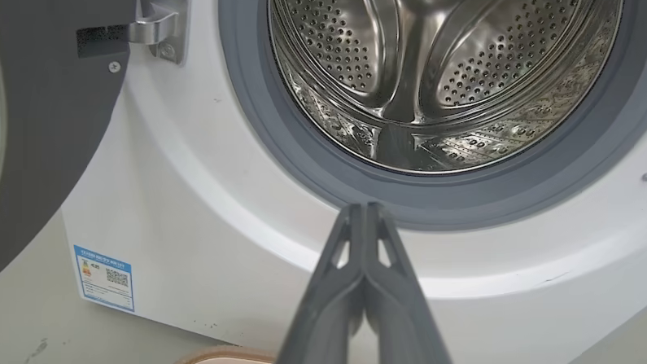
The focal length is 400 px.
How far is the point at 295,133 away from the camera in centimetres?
37.7

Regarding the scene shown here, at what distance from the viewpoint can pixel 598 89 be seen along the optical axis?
0.331 meters

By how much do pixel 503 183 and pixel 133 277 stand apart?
17.11 inches

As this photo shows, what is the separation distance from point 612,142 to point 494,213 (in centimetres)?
11.6

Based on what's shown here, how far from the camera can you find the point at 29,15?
0.229 metres

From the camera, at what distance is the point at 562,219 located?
0.355 m

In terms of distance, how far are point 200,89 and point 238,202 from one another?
12.0 cm

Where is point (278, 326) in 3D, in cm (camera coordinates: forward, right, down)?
(50.4, -5.5, 18.0)

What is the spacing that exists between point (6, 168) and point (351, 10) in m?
0.536

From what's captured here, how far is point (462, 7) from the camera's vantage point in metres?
0.613

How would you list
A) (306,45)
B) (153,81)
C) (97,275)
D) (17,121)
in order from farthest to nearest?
(306,45) → (97,275) → (153,81) → (17,121)

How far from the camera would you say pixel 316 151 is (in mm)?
399

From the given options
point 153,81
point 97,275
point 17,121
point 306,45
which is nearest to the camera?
point 17,121

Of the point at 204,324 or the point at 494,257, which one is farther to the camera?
the point at 204,324

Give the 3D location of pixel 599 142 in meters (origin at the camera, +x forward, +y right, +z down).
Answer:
(0.302, 0.224, -0.033)

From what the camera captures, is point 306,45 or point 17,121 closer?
point 17,121

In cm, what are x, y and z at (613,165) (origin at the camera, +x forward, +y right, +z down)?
(31.1, 24.4, -1.4)

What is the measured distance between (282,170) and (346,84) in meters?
0.391

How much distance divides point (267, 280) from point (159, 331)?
8.31 inches

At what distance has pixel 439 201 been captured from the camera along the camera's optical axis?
393 millimetres

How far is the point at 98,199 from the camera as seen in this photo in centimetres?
43.3

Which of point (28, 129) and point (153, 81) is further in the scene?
point (153, 81)

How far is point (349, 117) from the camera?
0.726 m
